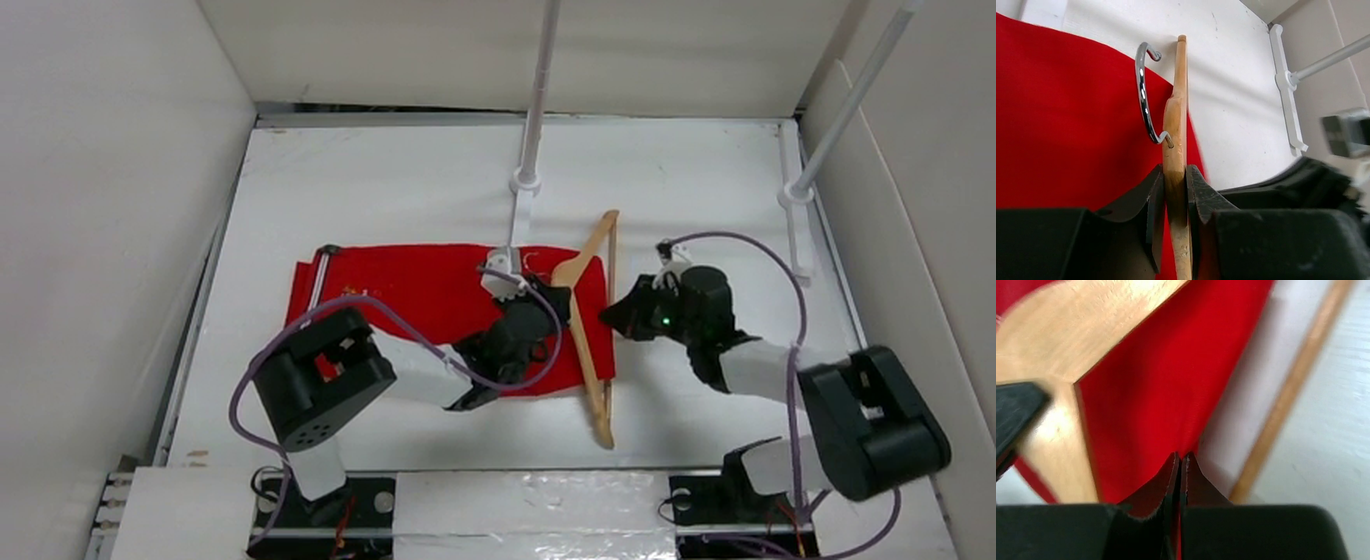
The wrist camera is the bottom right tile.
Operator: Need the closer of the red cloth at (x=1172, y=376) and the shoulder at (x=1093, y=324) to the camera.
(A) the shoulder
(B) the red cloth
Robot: A
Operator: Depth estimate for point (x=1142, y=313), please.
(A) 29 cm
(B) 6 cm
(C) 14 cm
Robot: C
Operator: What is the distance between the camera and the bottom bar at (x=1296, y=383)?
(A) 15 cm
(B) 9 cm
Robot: A
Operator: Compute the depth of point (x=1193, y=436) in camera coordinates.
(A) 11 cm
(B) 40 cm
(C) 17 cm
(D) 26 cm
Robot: C
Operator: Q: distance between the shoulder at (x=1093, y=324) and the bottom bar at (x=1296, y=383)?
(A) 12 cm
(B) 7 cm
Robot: A
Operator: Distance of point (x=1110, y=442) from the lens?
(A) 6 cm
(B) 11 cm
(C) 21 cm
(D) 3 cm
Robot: C
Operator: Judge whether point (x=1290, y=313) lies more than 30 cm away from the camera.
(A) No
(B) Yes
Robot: A
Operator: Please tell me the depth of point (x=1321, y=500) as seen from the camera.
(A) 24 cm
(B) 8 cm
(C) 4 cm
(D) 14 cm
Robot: D
